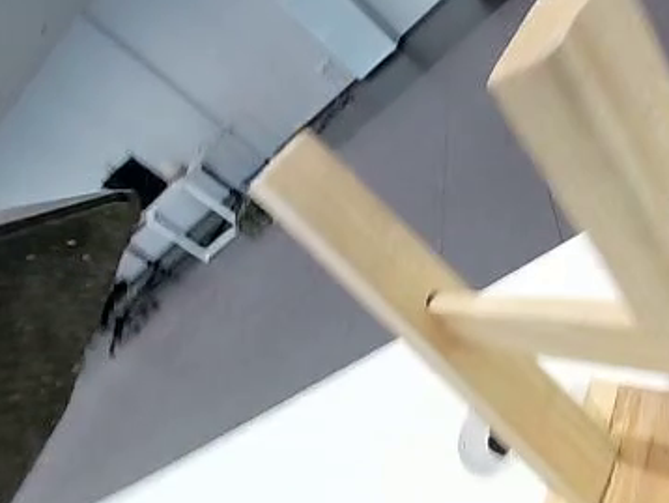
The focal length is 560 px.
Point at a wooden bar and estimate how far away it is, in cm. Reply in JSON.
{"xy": [509, 391], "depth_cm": 25.3}
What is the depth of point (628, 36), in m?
0.138
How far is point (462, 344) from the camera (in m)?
0.248
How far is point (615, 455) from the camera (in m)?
0.275
